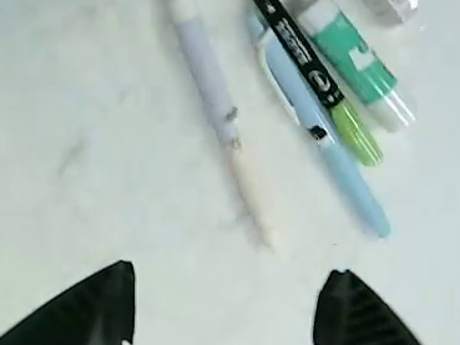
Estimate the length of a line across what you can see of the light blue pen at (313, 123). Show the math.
Physical size ≈ 13.9 cm
Endpoints: (249, 18), (383, 236)
Size in the image = sqrt((383 - 249)^2 + (236 - 18)^2) = 256 px
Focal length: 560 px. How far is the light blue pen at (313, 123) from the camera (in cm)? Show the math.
Distance = focal length * physical size / size in the image = 560 * 13.9 / 256 = 30.4 cm
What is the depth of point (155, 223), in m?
0.281
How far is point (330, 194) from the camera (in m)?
0.305
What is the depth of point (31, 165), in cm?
26.3
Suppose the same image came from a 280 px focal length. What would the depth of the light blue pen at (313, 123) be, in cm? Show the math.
Distance = focal length * physical size / size in the image = 280 * 13.9 / 256 = 15.2 cm
